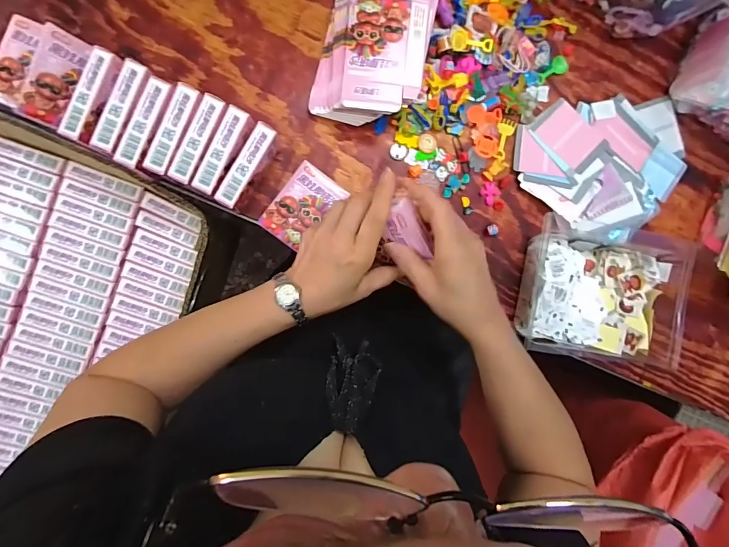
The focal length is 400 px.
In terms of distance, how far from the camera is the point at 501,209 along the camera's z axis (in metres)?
0.51

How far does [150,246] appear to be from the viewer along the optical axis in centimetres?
51.2

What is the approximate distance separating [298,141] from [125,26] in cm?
22.4

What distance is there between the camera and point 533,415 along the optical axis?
14.66 inches

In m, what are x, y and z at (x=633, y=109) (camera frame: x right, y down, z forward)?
(0.360, -0.220, 0.538)

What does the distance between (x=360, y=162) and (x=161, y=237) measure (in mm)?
270

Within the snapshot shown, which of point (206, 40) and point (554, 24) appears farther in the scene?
point (554, 24)

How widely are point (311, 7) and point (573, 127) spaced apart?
0.36m

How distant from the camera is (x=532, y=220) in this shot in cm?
52.2

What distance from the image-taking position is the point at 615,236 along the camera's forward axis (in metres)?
0.52

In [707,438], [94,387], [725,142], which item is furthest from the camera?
[725,142]

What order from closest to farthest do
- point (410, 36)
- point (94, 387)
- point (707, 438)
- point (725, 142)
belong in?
1. point (94, 387)
2. point (410, 36)
3. point (707, 438)
4. point (725, 142)

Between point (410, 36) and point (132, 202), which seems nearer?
point (410, 36)

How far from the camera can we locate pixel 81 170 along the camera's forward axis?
49.7 cm

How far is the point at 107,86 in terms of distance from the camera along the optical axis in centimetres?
39.1

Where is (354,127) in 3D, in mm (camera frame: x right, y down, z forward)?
(-12, -177, 487)

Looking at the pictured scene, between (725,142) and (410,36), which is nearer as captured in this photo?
(410,36)

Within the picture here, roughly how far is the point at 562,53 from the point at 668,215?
0.864 ft

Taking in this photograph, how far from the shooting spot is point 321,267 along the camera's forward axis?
0.38 meters

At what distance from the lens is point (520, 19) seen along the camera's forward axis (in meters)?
0.50

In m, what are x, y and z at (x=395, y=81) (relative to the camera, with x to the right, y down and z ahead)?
(0.034, -0.208, 0.436)

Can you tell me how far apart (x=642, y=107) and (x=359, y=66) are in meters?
0.39

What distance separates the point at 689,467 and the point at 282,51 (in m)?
0.68
